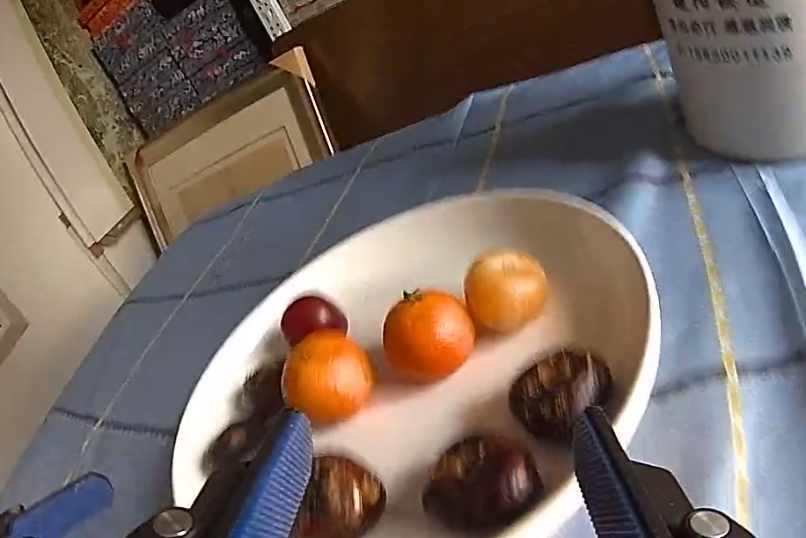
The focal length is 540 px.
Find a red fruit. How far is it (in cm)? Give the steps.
Pixel: (306, 313)
Endpoints: (279, 325), (341, 310)
Size in pixels = sqrt((341 - 279)**2 + (325 - 310)**2) = 64 px
Physical size ~ 3.8 cm
Depth = focal length * physical size / size in pixels = 540 * 3.8 / 64 = 32.1 cm
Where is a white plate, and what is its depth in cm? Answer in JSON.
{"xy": [599, 305], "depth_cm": 24.4}
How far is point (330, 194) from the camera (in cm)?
54.4
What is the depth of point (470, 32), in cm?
104.7
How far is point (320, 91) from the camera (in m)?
1.178
